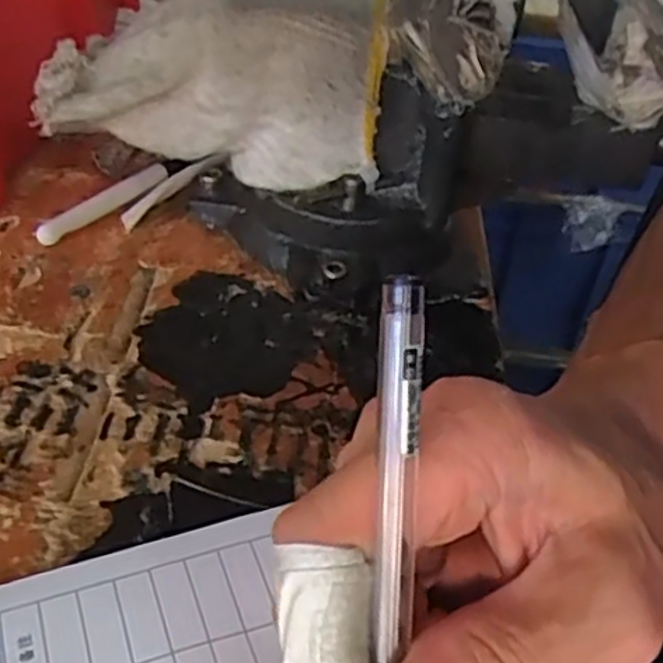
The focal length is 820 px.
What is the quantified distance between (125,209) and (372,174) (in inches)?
4.81

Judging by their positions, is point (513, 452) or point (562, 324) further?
point (562, 324)

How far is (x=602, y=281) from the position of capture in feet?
3.40

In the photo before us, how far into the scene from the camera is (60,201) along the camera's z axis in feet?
1.29

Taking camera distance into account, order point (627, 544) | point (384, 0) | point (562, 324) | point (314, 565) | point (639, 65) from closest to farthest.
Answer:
point (314, 565) < point (627, 544) < point (639, 65) < point (384, 0) < point (562, 324)

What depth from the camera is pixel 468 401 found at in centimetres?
18.5

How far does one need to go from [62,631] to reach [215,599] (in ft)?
0.13

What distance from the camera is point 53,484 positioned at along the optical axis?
0.27 meters

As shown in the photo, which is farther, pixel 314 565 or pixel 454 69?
pixel 454 69

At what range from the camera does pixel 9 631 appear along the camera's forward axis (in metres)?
0.22

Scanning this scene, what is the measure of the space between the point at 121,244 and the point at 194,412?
11.0 centimetres

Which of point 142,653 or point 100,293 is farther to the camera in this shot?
point 100,293

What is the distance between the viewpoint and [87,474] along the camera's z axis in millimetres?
272

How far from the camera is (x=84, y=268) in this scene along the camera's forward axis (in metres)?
0.35

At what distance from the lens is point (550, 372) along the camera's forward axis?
1156 mm

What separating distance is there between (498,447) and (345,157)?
0.617ft

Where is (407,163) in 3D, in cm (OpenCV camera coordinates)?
(3.2, -7.2, 34.8)

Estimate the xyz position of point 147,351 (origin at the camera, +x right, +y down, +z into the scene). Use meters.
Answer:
(-0.071, 0.007, 0.315)

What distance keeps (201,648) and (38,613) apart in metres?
0.04

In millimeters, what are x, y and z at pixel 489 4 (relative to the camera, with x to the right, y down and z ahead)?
(56, -116, 284)

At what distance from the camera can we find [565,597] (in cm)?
18.3

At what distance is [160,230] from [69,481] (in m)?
0.14

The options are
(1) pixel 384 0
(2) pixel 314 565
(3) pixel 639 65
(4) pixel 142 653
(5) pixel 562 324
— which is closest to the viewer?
(2) pixel 314 565
